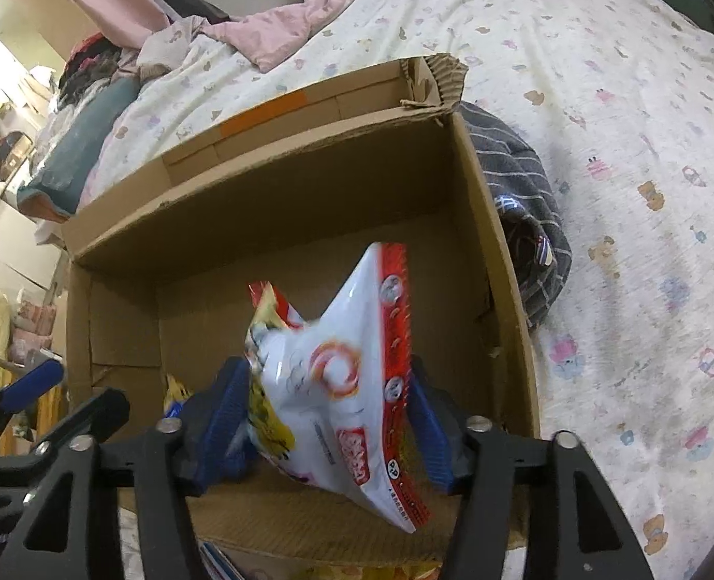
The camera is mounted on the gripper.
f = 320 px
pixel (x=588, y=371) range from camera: 163 millimetres.
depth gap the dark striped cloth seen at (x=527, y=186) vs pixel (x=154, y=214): 27 millimetres.
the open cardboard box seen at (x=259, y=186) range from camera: 149 millimetres.
